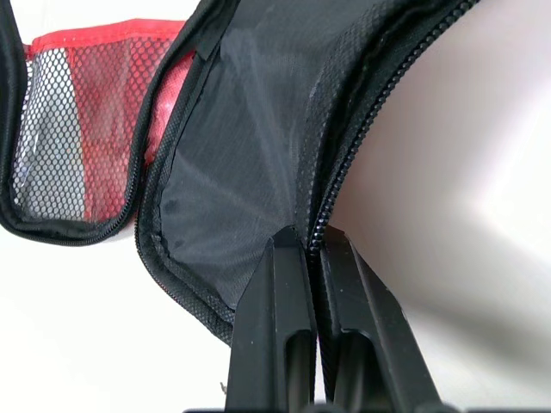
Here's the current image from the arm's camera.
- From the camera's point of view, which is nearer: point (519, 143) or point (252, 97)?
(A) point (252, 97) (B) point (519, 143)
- B
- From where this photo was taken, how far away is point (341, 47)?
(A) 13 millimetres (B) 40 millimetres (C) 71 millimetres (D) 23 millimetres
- C
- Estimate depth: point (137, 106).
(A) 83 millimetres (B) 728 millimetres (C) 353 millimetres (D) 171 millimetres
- D
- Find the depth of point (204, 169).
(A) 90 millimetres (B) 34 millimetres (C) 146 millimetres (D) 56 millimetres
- C
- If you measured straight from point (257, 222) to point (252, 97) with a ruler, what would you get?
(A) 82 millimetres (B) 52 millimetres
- B
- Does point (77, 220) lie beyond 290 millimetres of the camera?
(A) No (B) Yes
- A
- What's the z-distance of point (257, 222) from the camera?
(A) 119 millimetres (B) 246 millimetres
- A
